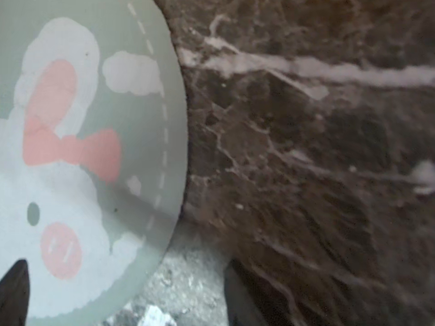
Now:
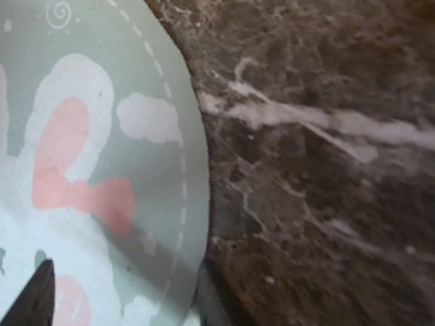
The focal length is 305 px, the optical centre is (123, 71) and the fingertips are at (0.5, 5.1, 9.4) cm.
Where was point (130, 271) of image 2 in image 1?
[117, 212]
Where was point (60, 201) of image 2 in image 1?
[51, 156]
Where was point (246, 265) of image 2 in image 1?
[219, 196]
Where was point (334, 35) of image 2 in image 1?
out of view
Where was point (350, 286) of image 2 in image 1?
[305, 204]
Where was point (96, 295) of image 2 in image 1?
[87, 237]
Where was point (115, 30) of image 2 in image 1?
out of view
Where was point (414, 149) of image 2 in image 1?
[357, 85]
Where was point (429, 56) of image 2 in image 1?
[370, 7]
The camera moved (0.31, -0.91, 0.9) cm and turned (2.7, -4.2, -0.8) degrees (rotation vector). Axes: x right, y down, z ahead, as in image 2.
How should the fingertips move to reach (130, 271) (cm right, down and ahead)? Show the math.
Match in image 1: (117, 212)
Lens distortion: small
Without the rotation = (117, 212) rotated by (-2.7, 4.2, 0.8) degrees = (137, 230)
Parallax in y = 230 - 271 = -41 px
Pixels from centre = 230 - 71 = 159 px
Depth = (focal length × move down - pixels from centre × move ahead) / parallax = (305 × (-0.91) - 159 × 0.9) / (-41) = (-277.55 - 143.1) / (-41) = -420.65 / (-41) = 10.3 cm
Right of the camera ≈ 0.2 cm
Down from the camera ≈ 6.3 cm
From the fingertips = (right, down, depth) - fingertips = (0.2, 6.3, 10.3) - (0.5, 5.1, 9.4) = (-0.3, 1.2, 0.9) cm
Would the fingertips close on that exact spot? maybe
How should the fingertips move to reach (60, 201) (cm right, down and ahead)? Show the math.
Match in image 1: (51, 156)
Lens distortion: small, but non-square pixels can throw off triangulation
Estimated depth ≈ 12.8 cm
Right of the camera ≈ -2.6 cm
Down from the camera ≈ 5.1 cm
From the fingertips = (right, down, depth) - fingertips = (-2.6, 5.1, 12.8) - (0.5, 5.1, 9.4) = (-3.1, 0.0, 3.4) cm
Would the fingertips close on that exact spot? no
